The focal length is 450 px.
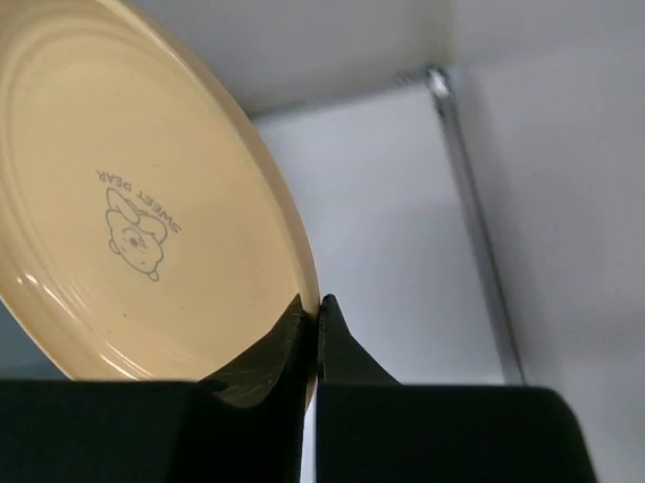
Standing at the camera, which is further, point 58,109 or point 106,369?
point 106,369

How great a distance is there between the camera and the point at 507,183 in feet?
1.41

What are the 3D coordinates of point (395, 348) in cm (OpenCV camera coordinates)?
(7.9, 11.5, 47.5)

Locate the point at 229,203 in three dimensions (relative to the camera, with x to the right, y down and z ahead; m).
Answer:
(-0.030, -0.012, 0.144)

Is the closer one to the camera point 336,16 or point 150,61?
point 150,61

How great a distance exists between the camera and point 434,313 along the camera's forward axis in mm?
475

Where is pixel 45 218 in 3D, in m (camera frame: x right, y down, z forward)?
(-0.121, -0.010, 0.196)

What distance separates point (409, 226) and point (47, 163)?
0.39 m

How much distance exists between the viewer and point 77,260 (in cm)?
19.8

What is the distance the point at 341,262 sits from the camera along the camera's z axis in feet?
1.68

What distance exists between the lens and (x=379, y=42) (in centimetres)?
53.4

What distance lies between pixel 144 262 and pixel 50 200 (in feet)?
0.17

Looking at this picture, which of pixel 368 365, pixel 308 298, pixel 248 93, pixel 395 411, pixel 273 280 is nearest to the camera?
pixel 395 411

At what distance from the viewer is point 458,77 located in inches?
20.22

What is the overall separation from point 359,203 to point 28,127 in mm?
385

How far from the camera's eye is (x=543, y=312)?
0.39m

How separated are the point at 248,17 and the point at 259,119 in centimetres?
14.6

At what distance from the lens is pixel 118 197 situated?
169 millimetres

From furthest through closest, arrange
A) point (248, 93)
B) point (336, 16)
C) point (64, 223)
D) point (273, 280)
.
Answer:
point (248, 93), point (336, 16), point (64, 223), point (273, 280)

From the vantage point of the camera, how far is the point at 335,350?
0.09 m

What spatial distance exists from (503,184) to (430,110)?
0.15 meters

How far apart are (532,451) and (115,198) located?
0.560 ft

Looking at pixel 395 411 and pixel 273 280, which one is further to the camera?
pixel 273 280
